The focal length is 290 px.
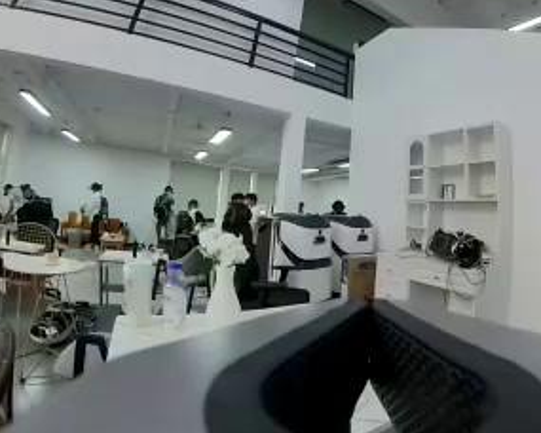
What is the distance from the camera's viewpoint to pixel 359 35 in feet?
17.72

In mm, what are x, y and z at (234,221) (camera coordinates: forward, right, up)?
(2277, -274, -37)

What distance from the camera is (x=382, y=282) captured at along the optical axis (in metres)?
2.47

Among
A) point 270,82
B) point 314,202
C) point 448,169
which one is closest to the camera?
point 448,169

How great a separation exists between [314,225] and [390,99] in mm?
1979

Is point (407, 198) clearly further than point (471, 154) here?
Yes

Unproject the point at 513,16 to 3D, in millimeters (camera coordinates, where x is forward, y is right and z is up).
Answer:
(4338, 5905, 5030)

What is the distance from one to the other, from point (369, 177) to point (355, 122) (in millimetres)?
972

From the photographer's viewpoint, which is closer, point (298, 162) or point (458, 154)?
point (458, 154)

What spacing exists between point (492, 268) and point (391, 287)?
87.6 cm

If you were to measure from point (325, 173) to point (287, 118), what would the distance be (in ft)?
11.97

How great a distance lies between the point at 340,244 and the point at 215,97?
232.0 centimetres

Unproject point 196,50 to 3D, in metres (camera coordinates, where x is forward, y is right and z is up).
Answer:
(3.253, -1.008, 1.969)

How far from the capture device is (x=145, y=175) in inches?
260.58

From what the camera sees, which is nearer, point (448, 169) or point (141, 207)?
point (448, 169)

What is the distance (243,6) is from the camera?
361.5cm

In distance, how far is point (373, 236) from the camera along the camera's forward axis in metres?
3.34

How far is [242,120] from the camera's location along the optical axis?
4892mm

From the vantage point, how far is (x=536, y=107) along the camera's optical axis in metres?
1.56

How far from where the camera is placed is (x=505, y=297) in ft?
6.03

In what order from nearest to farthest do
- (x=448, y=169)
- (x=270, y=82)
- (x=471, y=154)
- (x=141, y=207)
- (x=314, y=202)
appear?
1. (x=471, y=154)
2. (x=448, y=169)
3. (x=270, y=82)
4. (x=141, y=207)
5. (x=314, y=202)

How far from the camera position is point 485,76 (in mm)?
1978

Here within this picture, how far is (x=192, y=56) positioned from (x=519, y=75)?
359.3 cm
